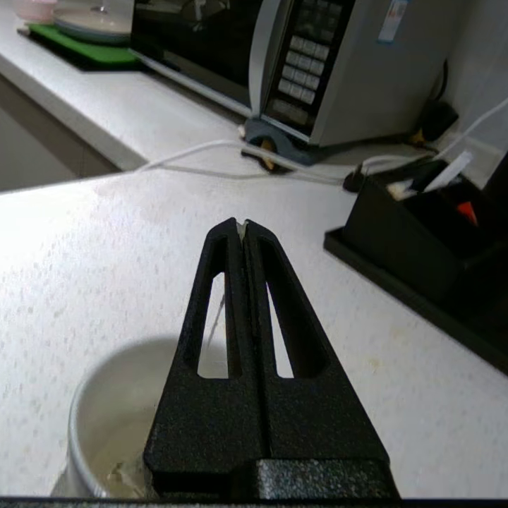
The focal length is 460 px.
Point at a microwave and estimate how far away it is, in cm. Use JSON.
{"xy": [321, 65], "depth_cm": 61.6}
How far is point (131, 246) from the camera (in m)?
0.428
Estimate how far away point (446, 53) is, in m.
0.791
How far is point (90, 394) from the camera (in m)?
0.185
